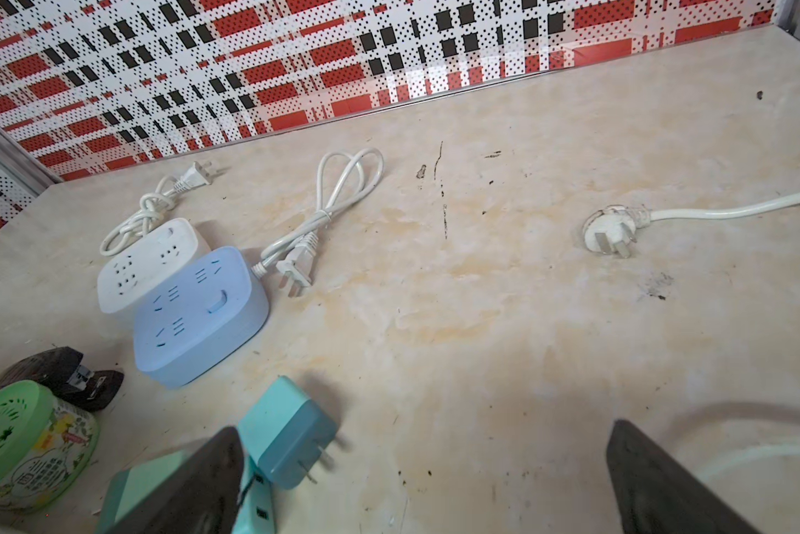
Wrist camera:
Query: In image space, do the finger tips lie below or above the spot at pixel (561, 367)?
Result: below
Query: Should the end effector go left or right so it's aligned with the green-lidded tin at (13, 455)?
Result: left
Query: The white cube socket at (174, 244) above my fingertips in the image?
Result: yes
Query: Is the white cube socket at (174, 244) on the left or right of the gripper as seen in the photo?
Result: left
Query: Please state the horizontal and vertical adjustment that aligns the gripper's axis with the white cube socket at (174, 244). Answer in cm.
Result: 24.3 centimetres to the left / 8.4 centimetres down
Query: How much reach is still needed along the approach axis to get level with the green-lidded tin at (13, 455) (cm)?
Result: 8.5 centimetres
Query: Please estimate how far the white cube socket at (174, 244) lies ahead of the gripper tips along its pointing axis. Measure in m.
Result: 0.268 metres
